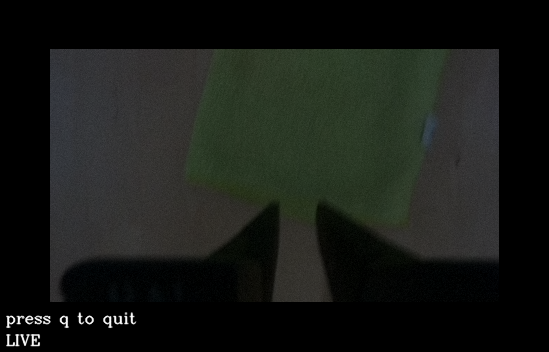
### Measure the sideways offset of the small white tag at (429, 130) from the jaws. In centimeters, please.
That's 10 centimetres right.

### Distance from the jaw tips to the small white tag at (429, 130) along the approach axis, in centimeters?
About 6 centimetres along the axis.

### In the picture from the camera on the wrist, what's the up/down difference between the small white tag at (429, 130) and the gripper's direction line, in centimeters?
The small white tag at (429, 130) is 3 centimetres up.

